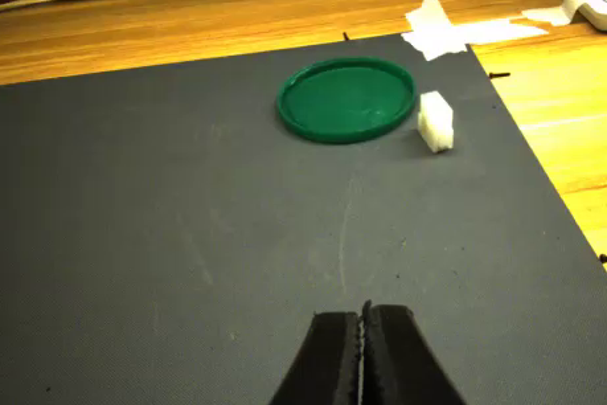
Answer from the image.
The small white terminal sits 38 cm from the camera.
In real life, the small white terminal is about 3 cm long.
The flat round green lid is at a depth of 43 cm.
